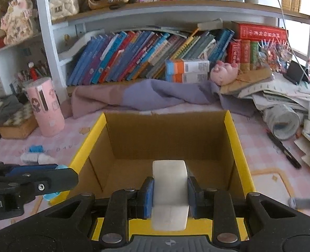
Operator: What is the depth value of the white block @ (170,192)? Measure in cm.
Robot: 12.1 cm.
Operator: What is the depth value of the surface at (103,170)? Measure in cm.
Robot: 36.6 cm.
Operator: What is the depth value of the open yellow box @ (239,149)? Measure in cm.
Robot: 25.4 cm.
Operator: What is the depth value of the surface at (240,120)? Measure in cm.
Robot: 51.9 cm.
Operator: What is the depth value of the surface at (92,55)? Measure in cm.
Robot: 70.0 cm.
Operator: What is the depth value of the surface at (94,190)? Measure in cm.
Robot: 32.0 cm.
